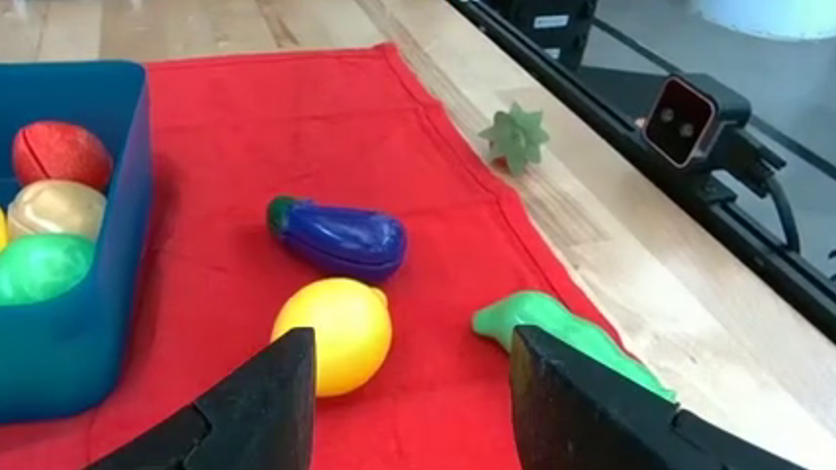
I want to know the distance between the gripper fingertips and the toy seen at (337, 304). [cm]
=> Approx. 12.7 cm
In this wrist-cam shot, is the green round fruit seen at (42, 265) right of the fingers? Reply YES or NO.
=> NO
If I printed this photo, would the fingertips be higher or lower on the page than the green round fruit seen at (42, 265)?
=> Lower
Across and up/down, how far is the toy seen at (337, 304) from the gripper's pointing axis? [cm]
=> 1.8 cm left, 4.4 cm down
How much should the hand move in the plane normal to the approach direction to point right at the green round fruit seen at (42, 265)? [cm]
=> 12.9 cm left, 3.1 cm down
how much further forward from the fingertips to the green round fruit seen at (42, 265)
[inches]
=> Approx. 4.8 in
